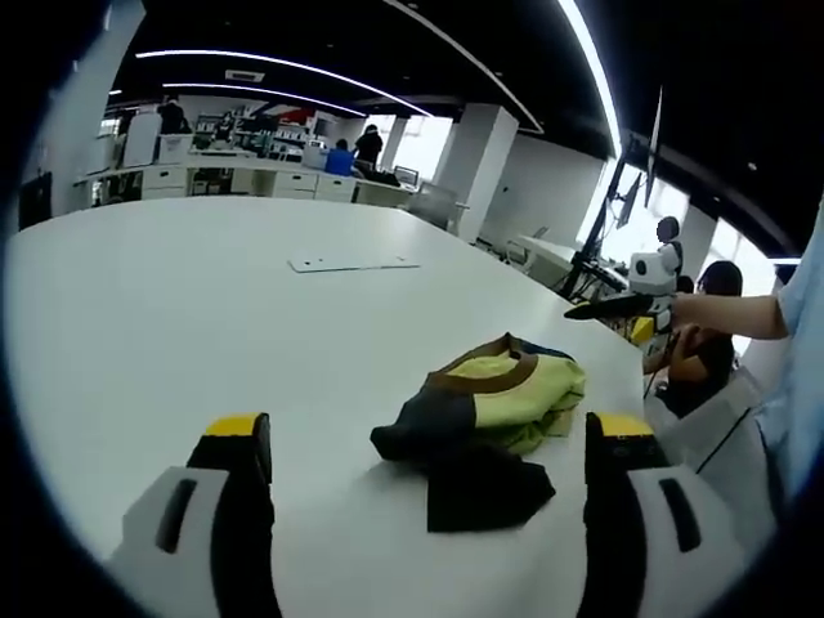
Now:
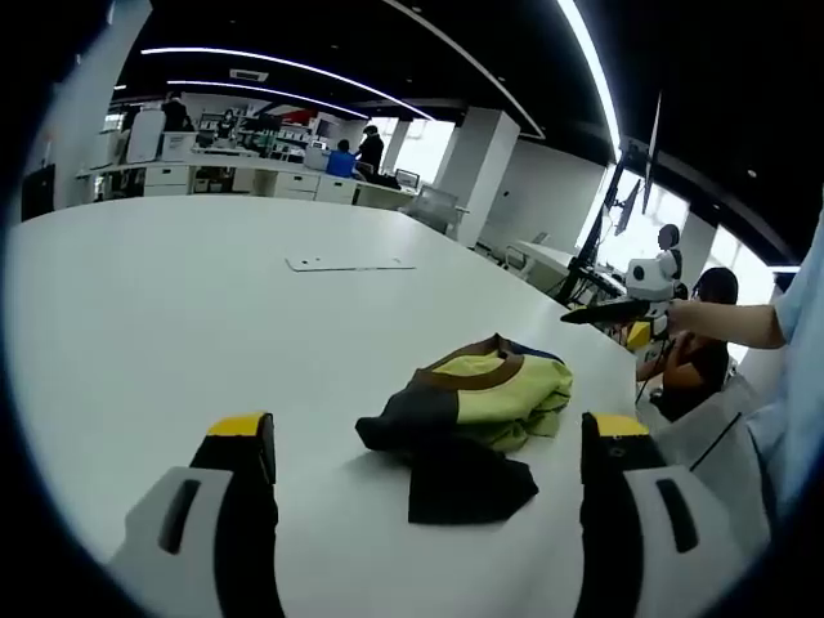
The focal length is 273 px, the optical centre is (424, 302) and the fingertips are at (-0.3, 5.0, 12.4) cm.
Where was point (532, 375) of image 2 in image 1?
[546, 375]
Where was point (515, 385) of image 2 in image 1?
[530, 387]
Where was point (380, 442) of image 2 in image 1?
[396, 452]
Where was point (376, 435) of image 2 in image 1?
[392, 445]
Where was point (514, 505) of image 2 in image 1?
[531, 509]
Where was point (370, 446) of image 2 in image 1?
[385, 456]
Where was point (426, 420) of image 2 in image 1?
[443, 426]
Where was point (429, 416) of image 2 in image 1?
[446, 422]
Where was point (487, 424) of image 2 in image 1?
[503, 428]
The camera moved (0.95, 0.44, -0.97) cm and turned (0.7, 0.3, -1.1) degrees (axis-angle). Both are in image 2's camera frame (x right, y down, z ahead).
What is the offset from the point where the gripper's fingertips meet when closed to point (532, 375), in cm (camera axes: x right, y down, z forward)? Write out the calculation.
Same point in image 1: (546, 375)
Lens distortion: too large to triangulate
Estimated depth ~ 25.3 cm
Right of the camera ~ 10.9 cm
Down from the camera ~ 7.3 cm
Offset = (right, down, depth) - fingertips = (10.9, 7.3, 25.3) - (-0.3, 5.0, 12.4) = (11.2, 2.3, 12.9) cm
Between the fingers? no
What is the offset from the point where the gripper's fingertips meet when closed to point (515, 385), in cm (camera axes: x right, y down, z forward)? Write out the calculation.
Same point in image 1: (530, 387)
Lens distortion: too large to triangulate
Estimated depth ~ 24.1 cm
Right of the camera ~ 8.7 cm
Down from the camera ~ 7.9 cm
Offset = (right, down, depth) - fingertips = (8.7, 7.9, 24.1) - (-0.3, 5.0, 12.4) = (9.0, 2.9, 11.7) cm
Between the fingers? no
